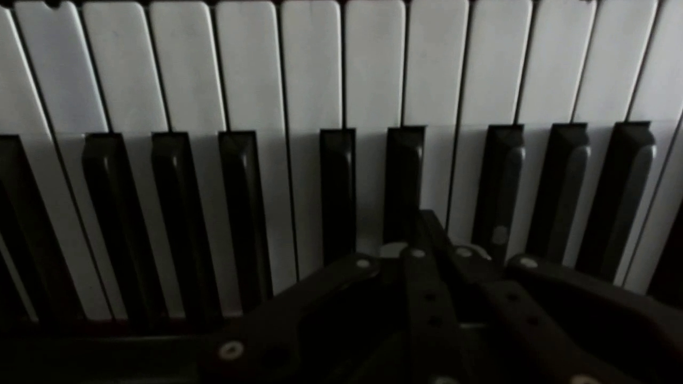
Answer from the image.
Give me the direct distance from the surface at 645,93 to the black key at pixel 405,170. Measure in millimetres. Answer in JSON.
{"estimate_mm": 102}

What's the distance between the surface at 231,42 and the surface at 242,27 (millimetres)? Answer in JSON.
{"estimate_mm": 7}

Distance from the surface at 392,266 to the surface at 607,117 (millimetres)? Answer in JSON.
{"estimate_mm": 114}

